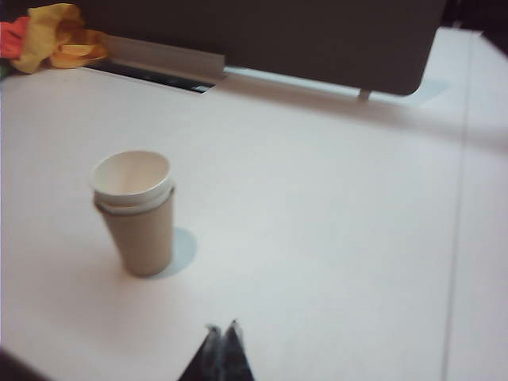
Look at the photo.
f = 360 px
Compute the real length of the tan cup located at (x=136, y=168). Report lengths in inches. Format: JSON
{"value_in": 5.1}

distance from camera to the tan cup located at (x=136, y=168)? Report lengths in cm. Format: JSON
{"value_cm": 36.9}

